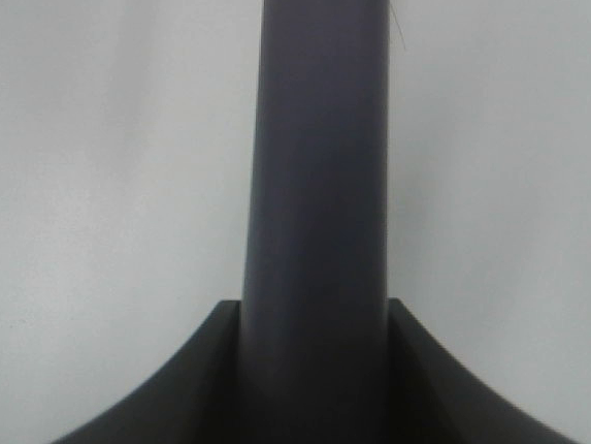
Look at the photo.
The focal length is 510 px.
(1) Between the point at (210, 442) and the point at (74, 304), what's closest to the camera?
Solution: The point at (210, 442) is closest.
(2) Estimate how far from the lens the point at (39, 129) is.
Solution: Approximately 10.7 inches.
(3) How far from the camera would you say the point at (467, 248) is?
Solution: It's 12.1 inches away.
(4) Quick one: depth of the point at (306, 169)?
Solution: I'd estimate 3.8 inches.
(5) The point at (355, 338) is how far from the camera?
Solution: It's roughly 3.8 inches from the lens.
(6) distance camera the point at (152, 359)
Solution: Looks like 11.2 inches.
(7) distance from the point at (39, 129) to the point at (306, 169)?
Solution: Approximately 8.8 inches.
